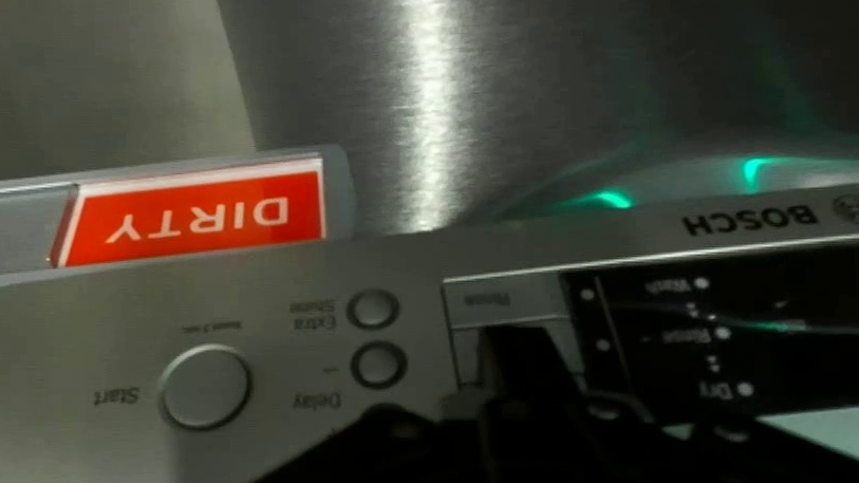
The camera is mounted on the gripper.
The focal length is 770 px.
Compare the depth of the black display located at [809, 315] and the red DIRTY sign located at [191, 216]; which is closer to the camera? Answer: The black display is in front.
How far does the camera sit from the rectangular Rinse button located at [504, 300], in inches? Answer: 7.6 inches or so.
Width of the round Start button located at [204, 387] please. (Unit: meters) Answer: 0.023 meters or so.
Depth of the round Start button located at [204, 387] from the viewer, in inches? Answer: Around 7.3 inches.
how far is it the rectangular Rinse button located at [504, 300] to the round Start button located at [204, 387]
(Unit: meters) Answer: They're about 0.076 meters apart.
